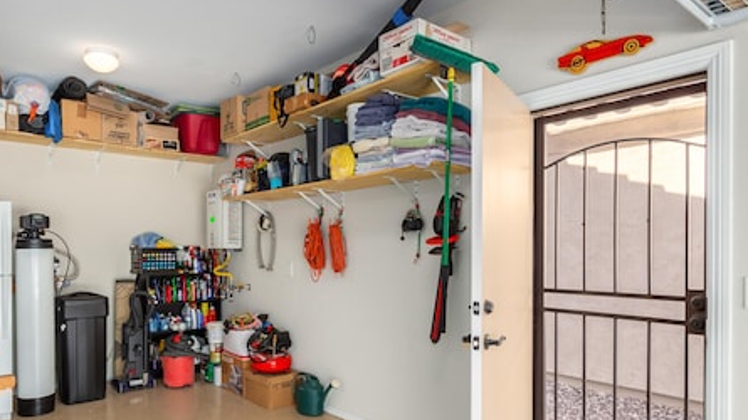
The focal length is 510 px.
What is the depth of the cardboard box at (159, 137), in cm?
467.4
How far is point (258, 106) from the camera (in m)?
3.875
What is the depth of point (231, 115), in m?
4.199
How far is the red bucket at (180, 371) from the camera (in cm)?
468.4
